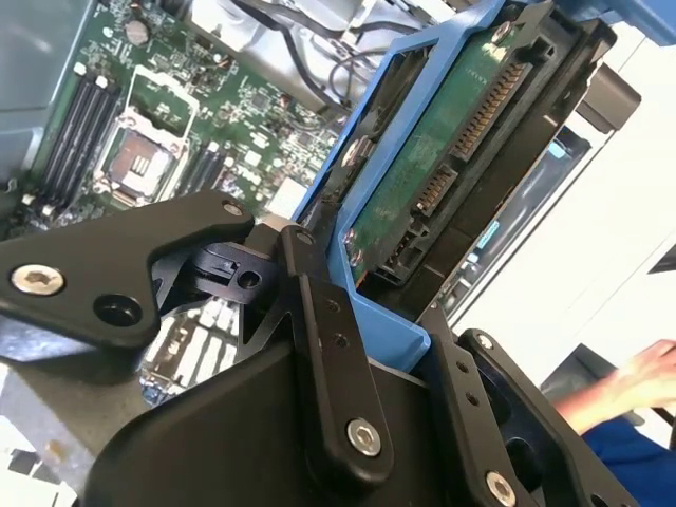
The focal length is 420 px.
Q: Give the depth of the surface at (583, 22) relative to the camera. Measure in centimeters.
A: About 10.1cm.
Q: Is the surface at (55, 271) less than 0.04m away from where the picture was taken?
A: Nope.
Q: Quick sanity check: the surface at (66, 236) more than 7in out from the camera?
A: Nope.
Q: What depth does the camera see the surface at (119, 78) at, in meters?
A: About 0.412m.
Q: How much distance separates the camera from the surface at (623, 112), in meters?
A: About 0.306m.
